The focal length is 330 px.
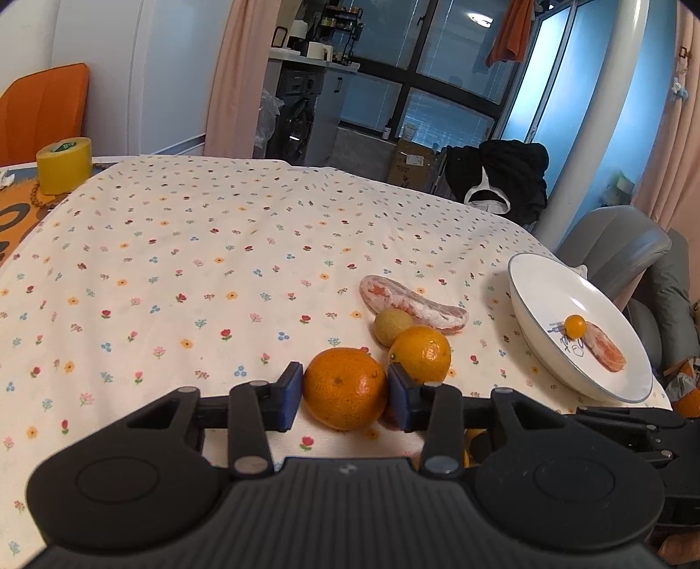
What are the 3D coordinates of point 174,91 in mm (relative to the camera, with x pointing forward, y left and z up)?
(703, 492, 576)

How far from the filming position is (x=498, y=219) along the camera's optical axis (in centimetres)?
51.0

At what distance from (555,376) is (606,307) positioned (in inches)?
6.47

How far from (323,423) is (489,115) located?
2.783 m

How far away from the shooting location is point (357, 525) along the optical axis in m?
0.044

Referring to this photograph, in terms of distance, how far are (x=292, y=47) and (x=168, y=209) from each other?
184.0 centimetres

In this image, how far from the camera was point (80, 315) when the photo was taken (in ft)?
0.515

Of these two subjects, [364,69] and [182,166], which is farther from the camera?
[364,69]

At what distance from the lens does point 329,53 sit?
153.6 cm

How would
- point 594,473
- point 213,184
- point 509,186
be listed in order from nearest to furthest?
point 594,473, point 213,184, point 509,186

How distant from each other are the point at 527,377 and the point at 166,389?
255 millimetres

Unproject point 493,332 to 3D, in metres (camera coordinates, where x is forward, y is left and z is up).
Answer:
(0.258, -0.125, -0.033)

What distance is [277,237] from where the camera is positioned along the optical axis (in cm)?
28.1

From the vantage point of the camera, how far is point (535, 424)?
0.077 meters

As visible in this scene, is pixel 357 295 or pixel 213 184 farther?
pixel 213 184

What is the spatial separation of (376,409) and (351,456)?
0.105 ft

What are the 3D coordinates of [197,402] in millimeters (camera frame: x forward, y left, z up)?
(90, 47, -34)

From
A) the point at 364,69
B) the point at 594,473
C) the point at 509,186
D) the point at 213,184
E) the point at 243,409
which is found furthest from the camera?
the point at 364,69

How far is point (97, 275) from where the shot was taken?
0.617ft

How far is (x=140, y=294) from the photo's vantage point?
19.0 centimetres

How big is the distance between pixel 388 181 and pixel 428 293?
229.5cm

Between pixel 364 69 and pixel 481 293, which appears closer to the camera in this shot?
pixel 481 293

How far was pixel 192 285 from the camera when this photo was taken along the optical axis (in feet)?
0.690
